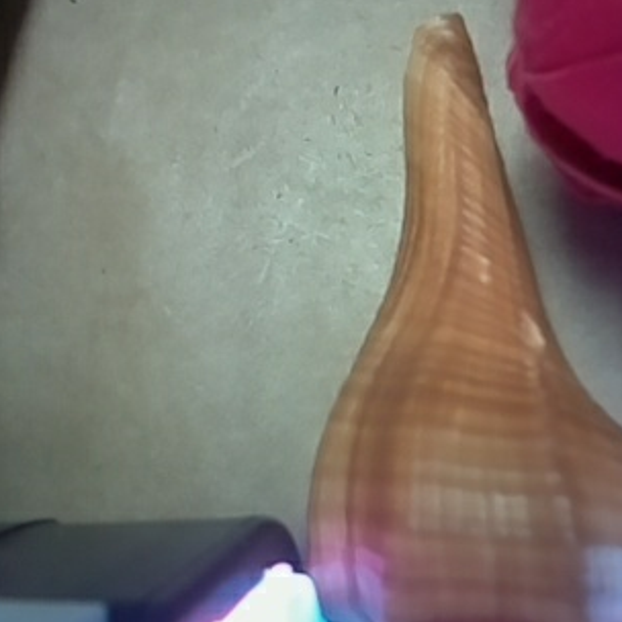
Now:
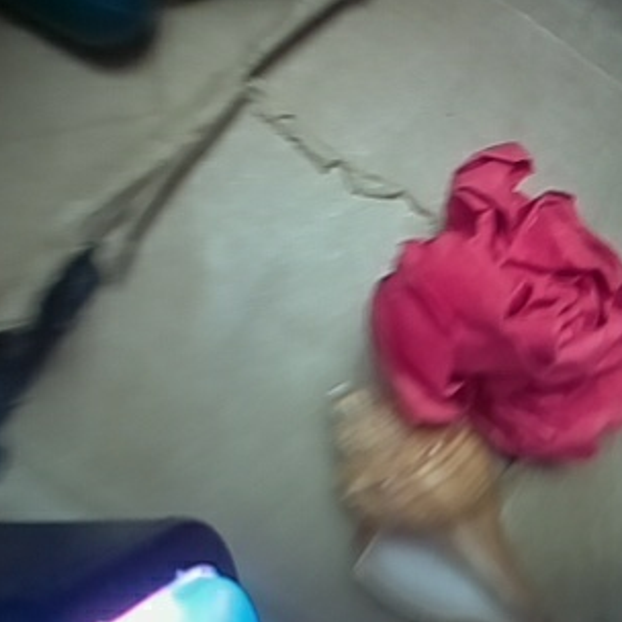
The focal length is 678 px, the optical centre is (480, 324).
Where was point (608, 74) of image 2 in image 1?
out of view
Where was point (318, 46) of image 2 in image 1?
out of view
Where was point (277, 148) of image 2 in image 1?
out of view
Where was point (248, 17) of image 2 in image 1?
out of view
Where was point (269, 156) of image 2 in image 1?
out of view
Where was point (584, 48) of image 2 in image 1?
out of view
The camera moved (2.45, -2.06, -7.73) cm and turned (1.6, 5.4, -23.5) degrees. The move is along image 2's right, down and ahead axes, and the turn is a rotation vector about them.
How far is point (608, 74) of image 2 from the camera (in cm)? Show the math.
In image 1: out of view, so can't triangulate
Depth ~ 17.6 cm
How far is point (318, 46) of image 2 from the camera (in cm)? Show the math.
In image 1: out of view, so can't triangulate
Depth ~ 15.9 cm
